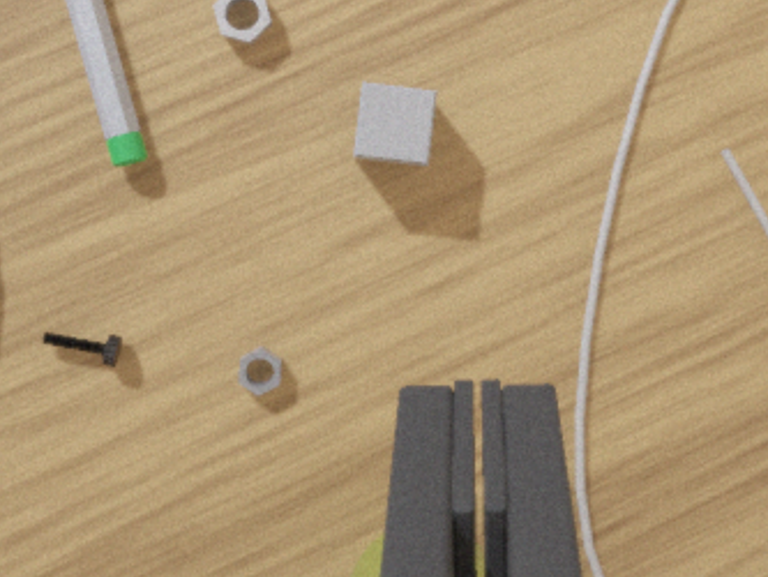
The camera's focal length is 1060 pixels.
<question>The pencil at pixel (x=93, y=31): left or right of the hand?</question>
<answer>Easy: left.</answer>
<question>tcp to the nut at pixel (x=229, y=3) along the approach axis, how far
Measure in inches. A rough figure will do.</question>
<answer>Roughly 8in.</answer>
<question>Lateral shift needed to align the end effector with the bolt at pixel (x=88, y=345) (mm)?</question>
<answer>It's 119mm to the left.</answer>
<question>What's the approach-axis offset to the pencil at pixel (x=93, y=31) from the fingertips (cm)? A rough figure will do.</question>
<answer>Roughly 20cm.</answer>
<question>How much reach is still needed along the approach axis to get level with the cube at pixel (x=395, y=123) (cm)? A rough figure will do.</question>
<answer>I'd say 19cm.</answer>
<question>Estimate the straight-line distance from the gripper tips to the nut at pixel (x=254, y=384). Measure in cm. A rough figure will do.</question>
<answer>Roughly 21cm.</answer>
